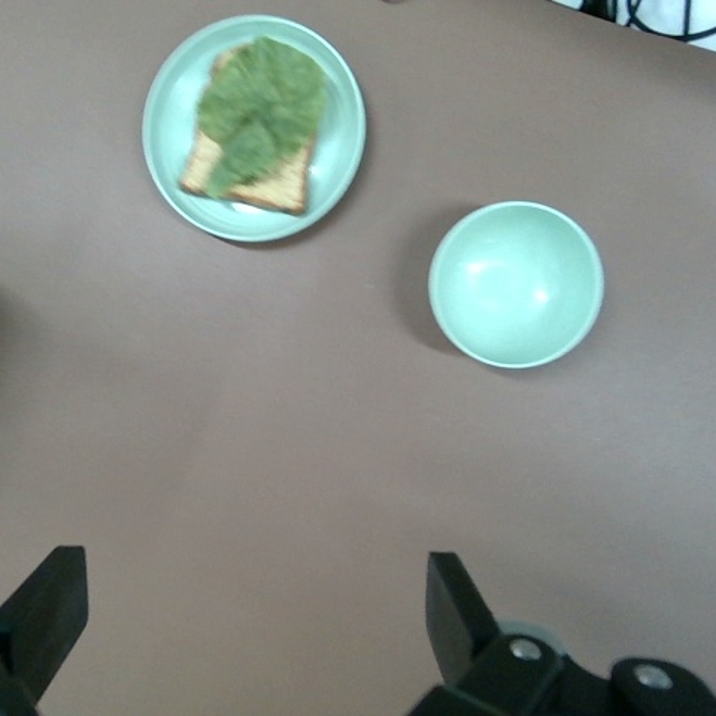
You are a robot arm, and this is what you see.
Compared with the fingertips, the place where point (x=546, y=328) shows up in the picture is higher.
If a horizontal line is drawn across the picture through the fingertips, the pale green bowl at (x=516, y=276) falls above it.
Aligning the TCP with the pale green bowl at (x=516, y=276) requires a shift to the right.
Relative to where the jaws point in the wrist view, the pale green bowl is 109 mm up.
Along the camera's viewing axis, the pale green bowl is 509 mm out.
